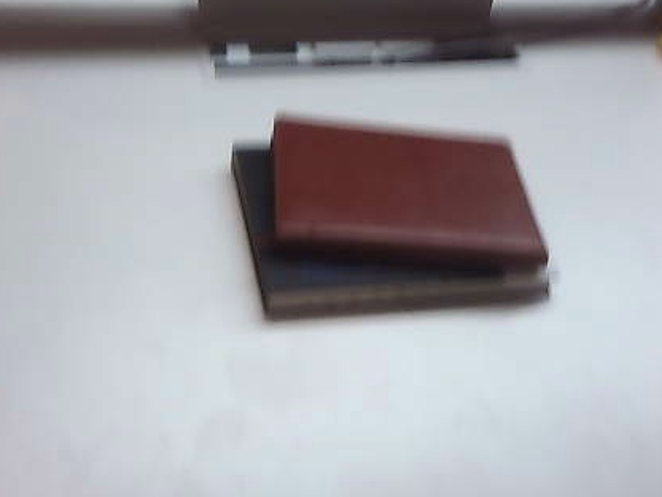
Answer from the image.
closer one (point (643, 378), point (510, 125))	Point (643, 378).
est. distance point (163, 187) to the red book at (398, 190)	20.2 cm.
point (298, 109) depth beyond point (132, 332)	22.9 cm.
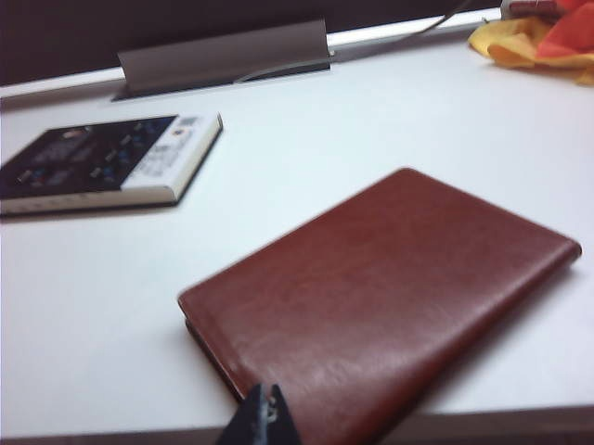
closer one (point (383, 108), point (381, 358))	Point (381, 358).
est. distance point (100, 291) to the red book at (380, 297)	21.6 cm.
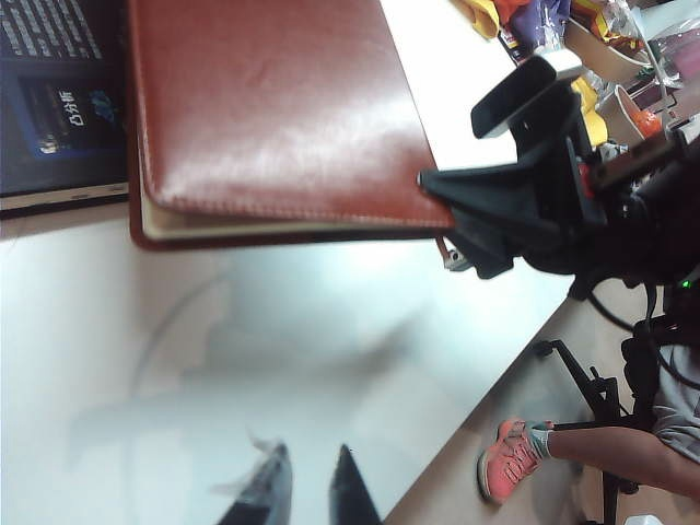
closer one (point (634, 111), point (322, 359))	Point (322, 359).
est. distance the black book at (60, 98) to the maroon cover at (275, 109)	11.7 cm.
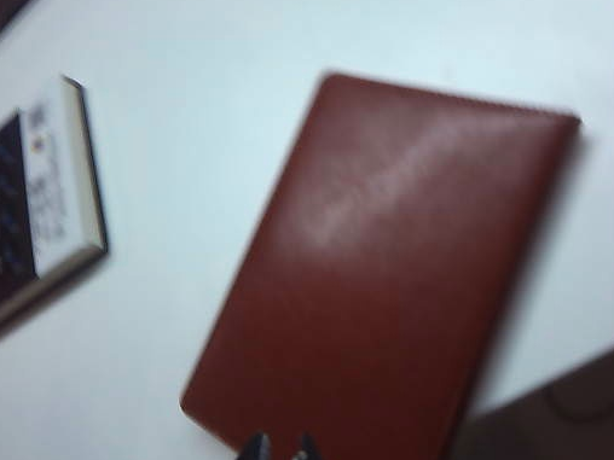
closer one (the red book at (388, 297), point (139, 335))	The red book at (388, 297).
est. distance point (311, 158) to point (329, 197)	2.8 cm.
